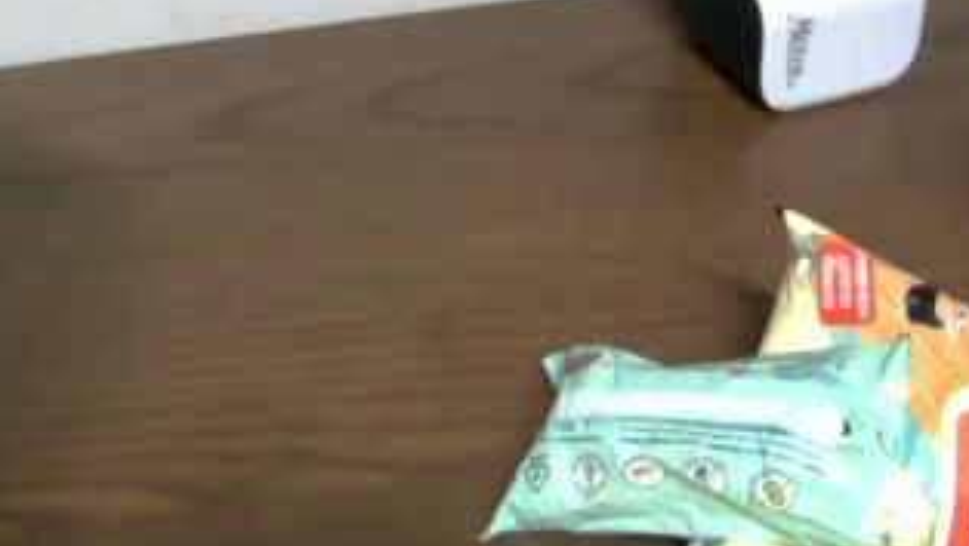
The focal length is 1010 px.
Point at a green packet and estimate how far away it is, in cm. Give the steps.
Position in the image: (748, 448)
Endpoints: (527, 456), (912, 446)
Span in the image = √((912 - 527)² + (456 - 446)²) = 385 px
True span ≈ 10.8 cm
Depth = focal length · true span / span in the image = 1010 · 10.8 / 385 = 28.3 cm
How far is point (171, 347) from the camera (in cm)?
40.9
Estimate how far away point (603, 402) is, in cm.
30.7
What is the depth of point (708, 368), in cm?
30.8
